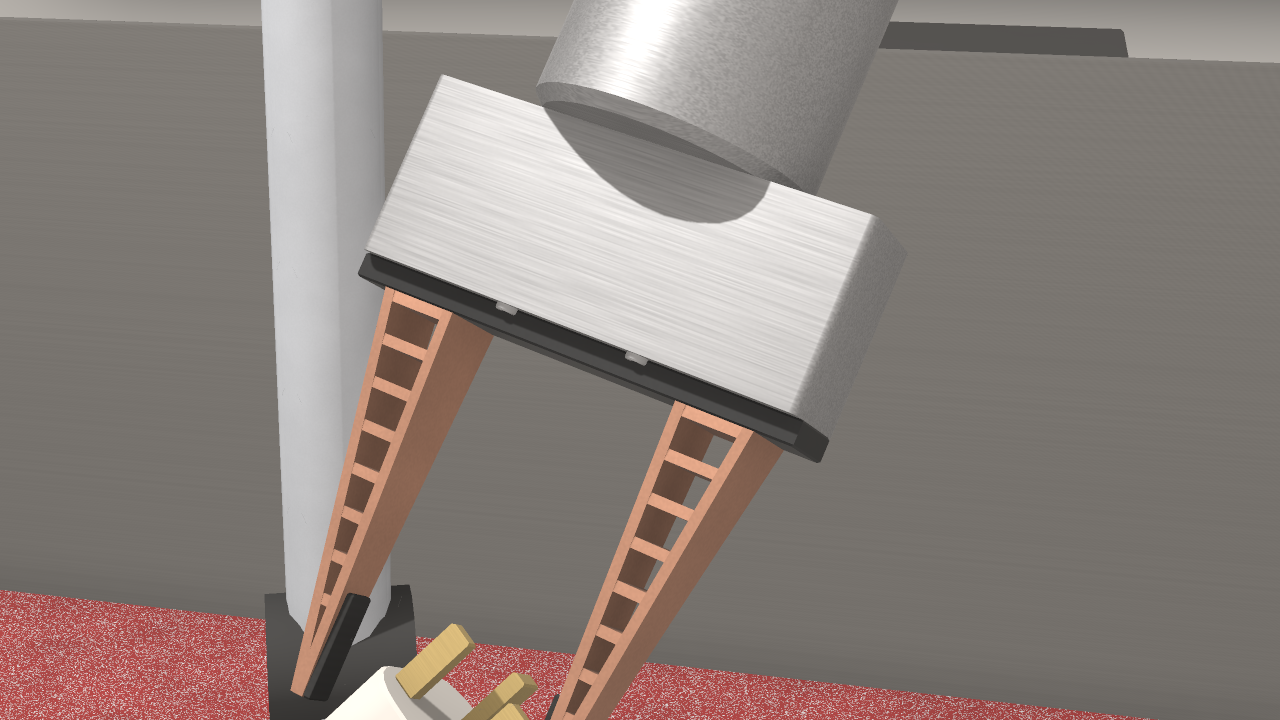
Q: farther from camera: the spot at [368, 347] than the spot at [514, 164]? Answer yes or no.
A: Yes.
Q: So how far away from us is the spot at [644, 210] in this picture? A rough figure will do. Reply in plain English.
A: Somewhere near 396mm.
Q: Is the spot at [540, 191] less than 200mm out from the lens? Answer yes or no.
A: No.
